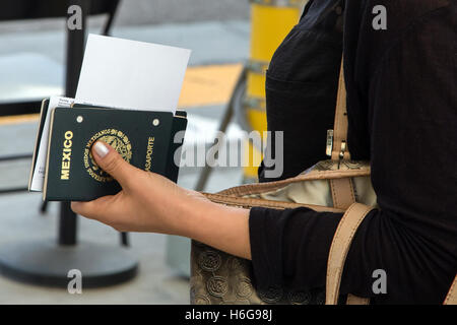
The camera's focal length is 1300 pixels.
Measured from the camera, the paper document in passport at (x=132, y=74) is 1.190 m away.
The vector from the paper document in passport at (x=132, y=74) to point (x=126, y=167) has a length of 0.090 m.
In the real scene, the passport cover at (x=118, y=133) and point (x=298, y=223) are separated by 0.183 m, point to point.
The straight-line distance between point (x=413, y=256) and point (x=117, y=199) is 0.274 m.
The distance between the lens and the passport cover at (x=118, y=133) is 1.172 m.
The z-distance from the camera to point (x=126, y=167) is 1.160 m.
